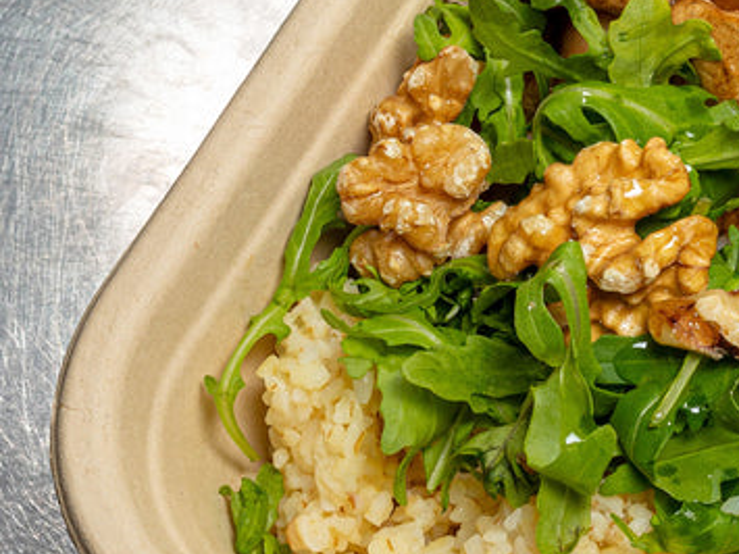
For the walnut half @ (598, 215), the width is 23 mm.
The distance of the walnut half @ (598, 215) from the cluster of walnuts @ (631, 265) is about 10 mm.
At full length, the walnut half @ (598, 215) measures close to 34 mm.
